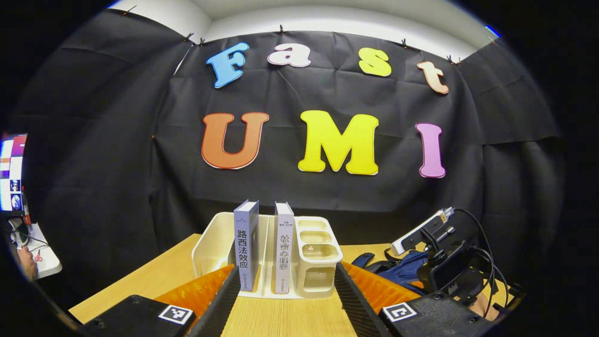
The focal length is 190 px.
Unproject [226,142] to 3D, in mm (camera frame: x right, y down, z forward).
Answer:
(-311, -132, 762)

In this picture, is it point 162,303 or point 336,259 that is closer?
point 162,303

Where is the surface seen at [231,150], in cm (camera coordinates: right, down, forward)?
(-28.8, -8.9, 76.0)

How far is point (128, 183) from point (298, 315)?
0.841 meters

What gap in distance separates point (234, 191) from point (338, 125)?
53.9 cm

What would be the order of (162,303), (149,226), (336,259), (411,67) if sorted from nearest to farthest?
(162,303) < (336,259) < (149,226) < (411,67)

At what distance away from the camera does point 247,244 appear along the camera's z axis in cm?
34.0

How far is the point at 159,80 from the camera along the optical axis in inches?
26.32

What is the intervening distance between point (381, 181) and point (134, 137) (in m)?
1.116

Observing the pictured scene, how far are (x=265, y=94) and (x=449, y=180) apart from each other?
0.977 metres

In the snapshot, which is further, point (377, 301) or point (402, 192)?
point (402, 192)

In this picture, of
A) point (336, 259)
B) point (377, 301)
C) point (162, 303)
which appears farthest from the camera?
point (336, 259)

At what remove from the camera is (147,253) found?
581 mm

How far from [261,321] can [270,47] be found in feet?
4.078

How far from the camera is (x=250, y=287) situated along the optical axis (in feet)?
1.109

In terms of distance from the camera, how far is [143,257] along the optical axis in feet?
1.807

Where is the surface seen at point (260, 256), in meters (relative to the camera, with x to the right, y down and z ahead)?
(-0.119, 0.308, 0.511)

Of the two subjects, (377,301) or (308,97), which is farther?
(308,97)

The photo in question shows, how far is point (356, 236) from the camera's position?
72.9cm

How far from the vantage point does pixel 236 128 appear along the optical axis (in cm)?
77.0

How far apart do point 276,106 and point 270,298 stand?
31.21 inches

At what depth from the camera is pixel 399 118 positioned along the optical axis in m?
0.769

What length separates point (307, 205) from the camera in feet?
2.419
